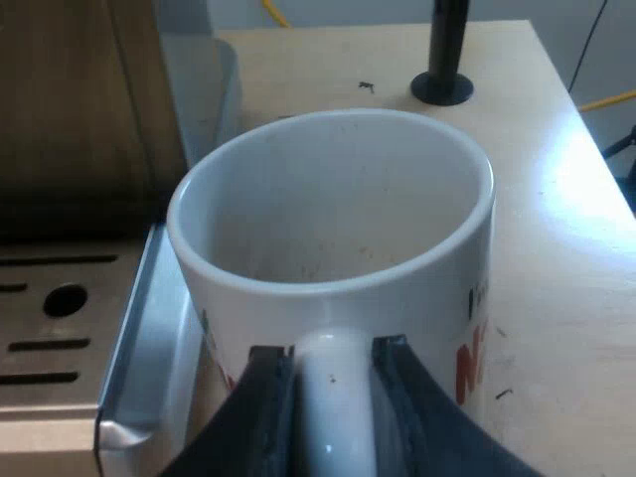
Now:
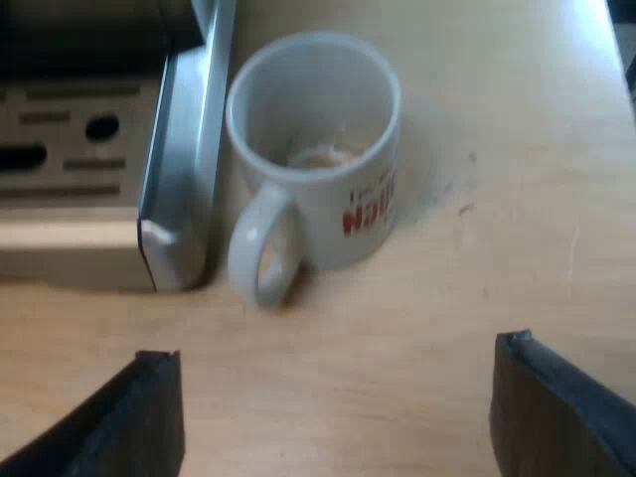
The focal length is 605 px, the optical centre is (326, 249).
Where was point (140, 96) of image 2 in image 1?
[116, 264]
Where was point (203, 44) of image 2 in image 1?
hidden
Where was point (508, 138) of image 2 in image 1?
[539, 310]
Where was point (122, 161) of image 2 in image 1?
[86, 339]
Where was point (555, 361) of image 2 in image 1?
on the gripper
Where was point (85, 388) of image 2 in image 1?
out of view
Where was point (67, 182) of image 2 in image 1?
[11, 367]
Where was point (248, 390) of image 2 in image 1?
out of view
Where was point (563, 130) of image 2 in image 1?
[600, 301]
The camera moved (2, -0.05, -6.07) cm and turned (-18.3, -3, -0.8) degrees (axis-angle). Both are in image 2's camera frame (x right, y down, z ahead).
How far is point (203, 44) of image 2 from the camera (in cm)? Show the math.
In image 1: hidden, so can't triangulate
Depth by eye ≈ 36.1 cm
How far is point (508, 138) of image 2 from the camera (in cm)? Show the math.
In image 1: (539, 310)
Lens distortion: small
With the camera's turn undone = (539, 310) rotated by (18.3, 3, 0.8) degrees = (580, 117)
Parallax in x = 580 − 508 = 72 px
Pixels from centre = 580 − 326 = 254 px
Depth = (focal length × move right − pixels from centre × move ahead) / parallax = (605 × 2 − 254 × (-6.07)) / 72 = (1210 − (-1541.78)) / 72 = 2751.78 / 72 = 38.2 cm
